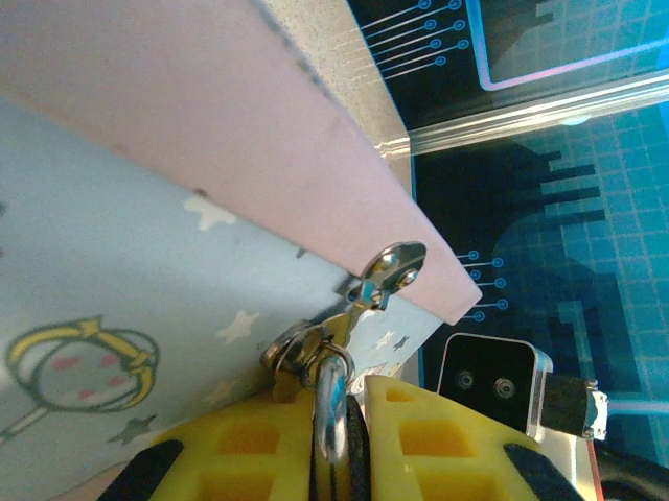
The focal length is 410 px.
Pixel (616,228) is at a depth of 635mm.
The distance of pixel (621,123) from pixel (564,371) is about 430mm.
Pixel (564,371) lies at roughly 599mm from the camera.
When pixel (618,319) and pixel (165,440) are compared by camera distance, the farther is pixel (618,319).
